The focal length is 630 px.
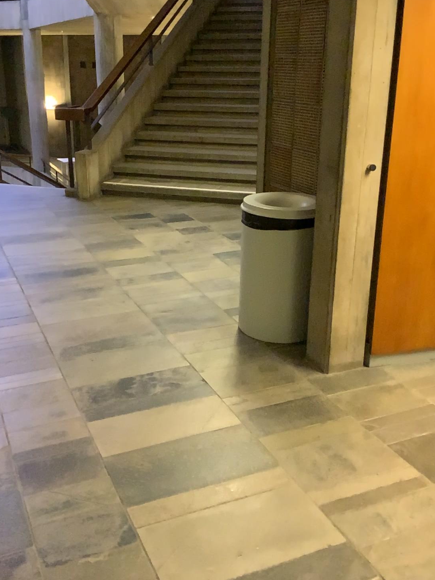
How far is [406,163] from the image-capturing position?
9.38 ft

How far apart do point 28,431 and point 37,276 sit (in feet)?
6.09

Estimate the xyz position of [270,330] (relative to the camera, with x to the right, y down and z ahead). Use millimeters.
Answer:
(276, 210, 3372)

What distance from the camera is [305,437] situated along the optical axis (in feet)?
8.45

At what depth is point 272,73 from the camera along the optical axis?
365 centimetres

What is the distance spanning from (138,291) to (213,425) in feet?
5.15

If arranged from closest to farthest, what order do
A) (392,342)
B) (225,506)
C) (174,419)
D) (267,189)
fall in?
1. (225,506)
2. (174,419)
3. (392,342)
4. (267,189)

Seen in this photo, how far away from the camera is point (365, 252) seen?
9.69 ft

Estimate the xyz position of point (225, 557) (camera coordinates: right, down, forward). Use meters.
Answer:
(0.02, 0.80, 1.97)

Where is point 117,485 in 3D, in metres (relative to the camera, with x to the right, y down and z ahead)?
(-0.35, 0.68, 2.26)

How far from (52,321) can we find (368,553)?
2.17 m

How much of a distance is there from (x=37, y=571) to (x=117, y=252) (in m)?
3.09

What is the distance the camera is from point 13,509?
213 centimetres

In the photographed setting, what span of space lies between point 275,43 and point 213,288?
1.56 metres

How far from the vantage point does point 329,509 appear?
218 cm

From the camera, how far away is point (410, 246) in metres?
3.00

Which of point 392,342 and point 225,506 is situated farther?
point 392,342

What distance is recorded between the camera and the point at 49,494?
2.20 metres

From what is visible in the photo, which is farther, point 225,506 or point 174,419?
point 174,419

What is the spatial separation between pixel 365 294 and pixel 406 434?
0.71m

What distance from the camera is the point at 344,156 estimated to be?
273 centimetres

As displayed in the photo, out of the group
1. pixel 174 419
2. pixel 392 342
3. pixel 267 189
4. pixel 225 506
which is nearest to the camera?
pixel 225 506
